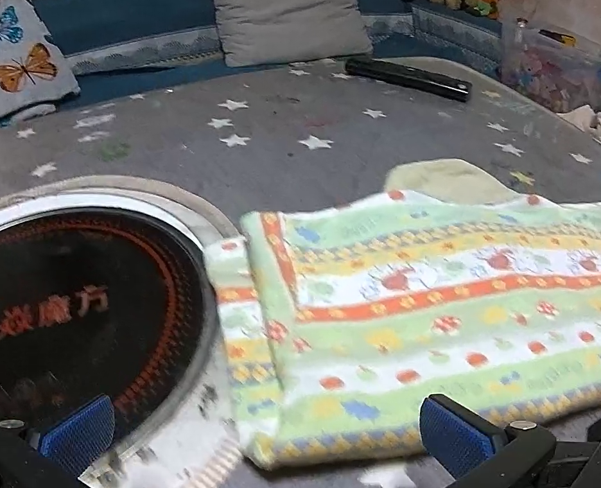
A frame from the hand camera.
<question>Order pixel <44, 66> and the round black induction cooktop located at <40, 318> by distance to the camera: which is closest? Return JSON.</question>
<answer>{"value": "round black induction cooktop located at <40, 318>"}</answer>
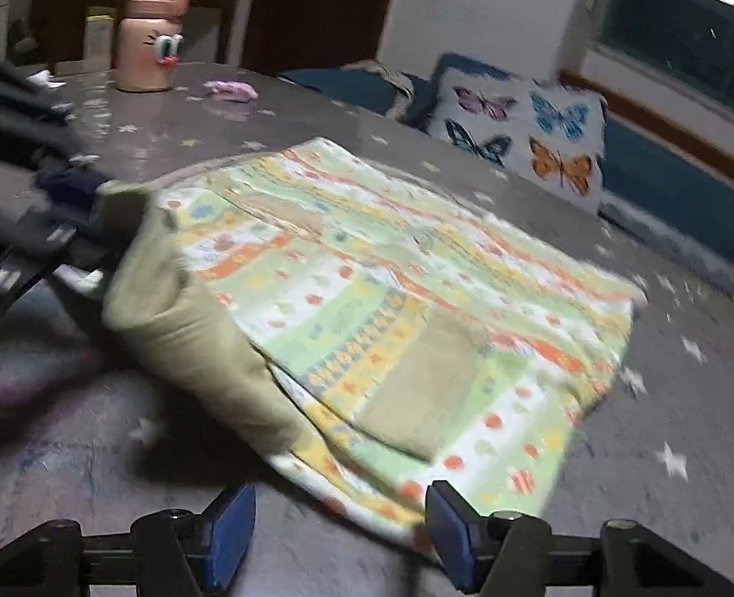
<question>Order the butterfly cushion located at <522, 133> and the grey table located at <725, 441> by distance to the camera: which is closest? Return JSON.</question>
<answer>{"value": "grey table"}</answer>
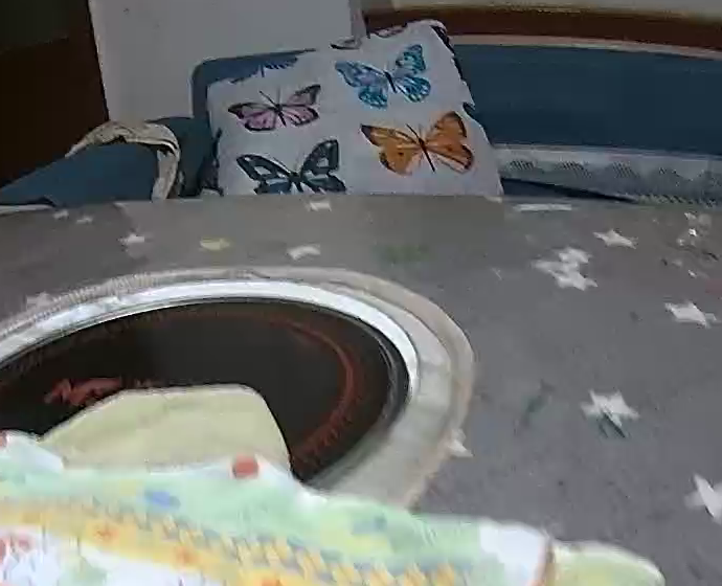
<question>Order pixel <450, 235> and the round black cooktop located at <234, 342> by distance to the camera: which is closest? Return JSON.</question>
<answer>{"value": "round black cooktop located at <234, 342>"}</answer>
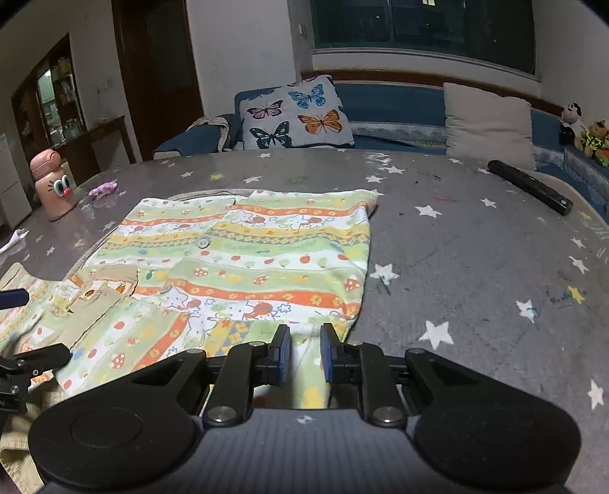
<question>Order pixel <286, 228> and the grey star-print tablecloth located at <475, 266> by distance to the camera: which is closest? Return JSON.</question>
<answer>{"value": "grey star-print tablecloth located at <475, 266>"}</answer>
